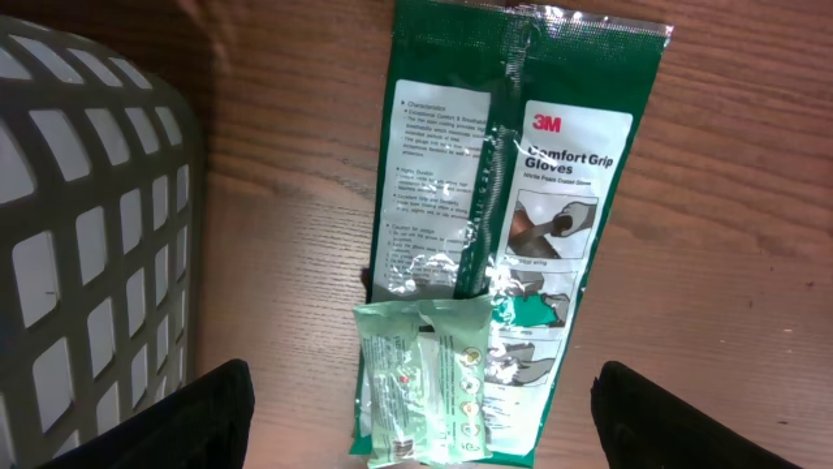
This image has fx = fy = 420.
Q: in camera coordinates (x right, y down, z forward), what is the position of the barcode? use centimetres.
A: (-1.0, 14.0, 27.6)
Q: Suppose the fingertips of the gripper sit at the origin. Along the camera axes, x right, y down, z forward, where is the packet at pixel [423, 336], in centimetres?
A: (0.3, 2.6, 15.4)
